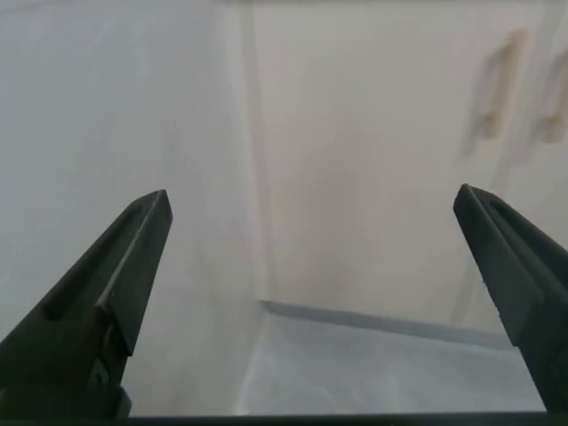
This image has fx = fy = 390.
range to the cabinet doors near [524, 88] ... 52 cm
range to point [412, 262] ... 73 cm
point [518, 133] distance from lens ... 55 cm
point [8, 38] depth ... 26 cm
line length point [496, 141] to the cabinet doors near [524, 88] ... 8 cm
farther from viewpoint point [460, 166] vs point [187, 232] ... Point [460, 166]
